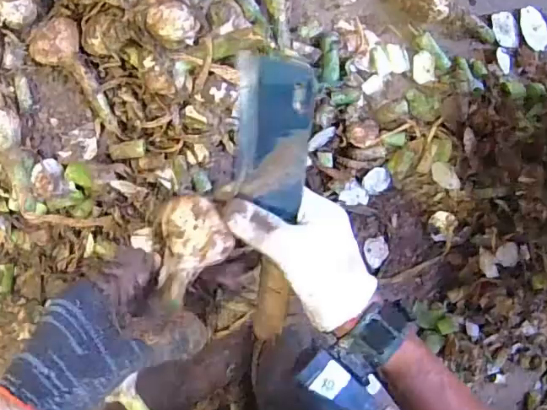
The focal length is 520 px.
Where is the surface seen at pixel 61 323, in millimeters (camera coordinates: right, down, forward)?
(-131, 71, 297)

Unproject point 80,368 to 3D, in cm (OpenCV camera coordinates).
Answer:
(-11.4, 9.6, 28.2)

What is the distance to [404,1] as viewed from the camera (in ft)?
1.779

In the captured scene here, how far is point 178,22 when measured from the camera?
1.368 ft

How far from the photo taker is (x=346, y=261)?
1.244ft

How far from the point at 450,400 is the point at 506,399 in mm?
350

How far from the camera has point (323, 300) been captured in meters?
0.378

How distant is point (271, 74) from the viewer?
1.116 ft

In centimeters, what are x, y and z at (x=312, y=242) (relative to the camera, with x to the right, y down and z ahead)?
(2.8, 2.6, 37.7)

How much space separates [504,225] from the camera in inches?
22.44

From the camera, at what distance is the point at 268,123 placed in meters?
0.356

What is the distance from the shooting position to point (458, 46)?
570mm

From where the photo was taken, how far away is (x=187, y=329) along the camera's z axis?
0.313 meters
